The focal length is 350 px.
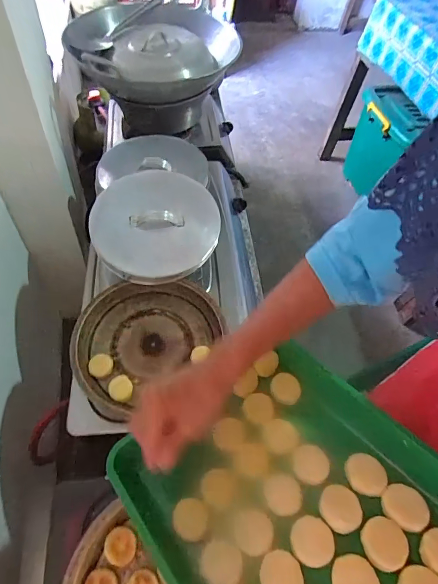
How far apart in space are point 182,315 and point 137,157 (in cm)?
39.9

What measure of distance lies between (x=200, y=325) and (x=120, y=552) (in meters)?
0.346

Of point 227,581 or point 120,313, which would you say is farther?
point 120,313

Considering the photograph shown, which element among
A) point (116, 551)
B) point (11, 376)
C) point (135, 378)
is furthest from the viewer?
point (11, 376)

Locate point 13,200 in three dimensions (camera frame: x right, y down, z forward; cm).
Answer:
(-51.1, -22.6, 82.3)

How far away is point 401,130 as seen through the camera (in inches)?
53.38

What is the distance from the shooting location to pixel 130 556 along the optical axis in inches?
17.16

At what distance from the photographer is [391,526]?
1.145ft

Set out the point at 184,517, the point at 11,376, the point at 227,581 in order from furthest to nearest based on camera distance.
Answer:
the point at 11,376, the point at 184,517, the point at 227,581

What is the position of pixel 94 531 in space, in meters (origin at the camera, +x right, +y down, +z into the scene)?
(-0.159, 0.303, 0.438)

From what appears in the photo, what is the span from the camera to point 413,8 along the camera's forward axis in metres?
1.229

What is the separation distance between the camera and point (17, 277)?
0.940 m

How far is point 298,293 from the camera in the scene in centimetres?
38.8

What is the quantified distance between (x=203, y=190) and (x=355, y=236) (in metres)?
0.441

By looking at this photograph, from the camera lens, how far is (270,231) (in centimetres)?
155.2

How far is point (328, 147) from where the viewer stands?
1811 mm

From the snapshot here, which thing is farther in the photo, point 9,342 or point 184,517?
point 9,342

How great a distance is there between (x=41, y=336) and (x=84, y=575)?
2.351ft

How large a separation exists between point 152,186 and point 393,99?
50.87 inches

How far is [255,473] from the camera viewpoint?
0.399 metres

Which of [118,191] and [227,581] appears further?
[118,191]

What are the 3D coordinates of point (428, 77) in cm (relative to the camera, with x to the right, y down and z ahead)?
(64.5, -66.8, 112.6)

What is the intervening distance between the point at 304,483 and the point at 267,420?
75mm
